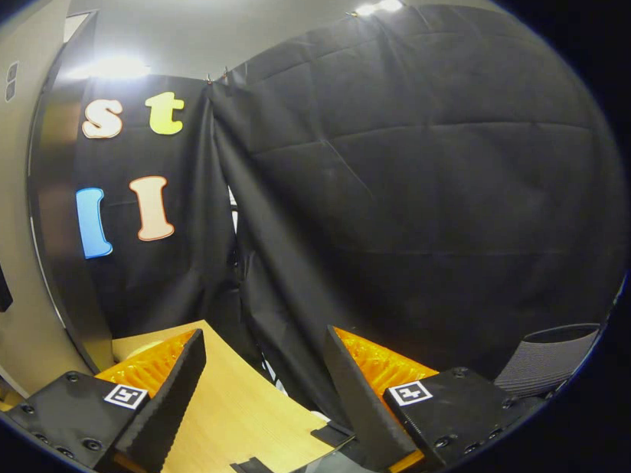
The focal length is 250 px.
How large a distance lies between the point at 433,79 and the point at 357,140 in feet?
0.99

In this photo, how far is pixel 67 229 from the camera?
0.931ft

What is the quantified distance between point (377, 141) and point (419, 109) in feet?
0.51

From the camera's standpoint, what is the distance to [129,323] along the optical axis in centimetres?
70.2

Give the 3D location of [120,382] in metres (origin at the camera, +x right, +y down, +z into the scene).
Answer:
(-0.077, 0.074, 0.059)

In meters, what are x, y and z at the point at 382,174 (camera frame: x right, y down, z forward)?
(0.178, -0.177, 0.591)

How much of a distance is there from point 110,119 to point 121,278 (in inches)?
29.59

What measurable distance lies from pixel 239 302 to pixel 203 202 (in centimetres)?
53.6

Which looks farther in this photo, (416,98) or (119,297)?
(119,297)

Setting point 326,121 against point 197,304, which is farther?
point 197,304

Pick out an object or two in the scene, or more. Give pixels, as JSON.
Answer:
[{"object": "wooden table", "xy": [231, 425]}]

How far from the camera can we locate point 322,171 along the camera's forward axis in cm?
67.9

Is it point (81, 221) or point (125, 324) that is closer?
point (81, 221)

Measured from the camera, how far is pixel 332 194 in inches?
26.76

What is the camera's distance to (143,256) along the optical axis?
30.83 inches

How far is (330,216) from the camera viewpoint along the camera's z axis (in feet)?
2.31

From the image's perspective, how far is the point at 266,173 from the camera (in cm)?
81.1

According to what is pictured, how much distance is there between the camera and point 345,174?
2.120 feet
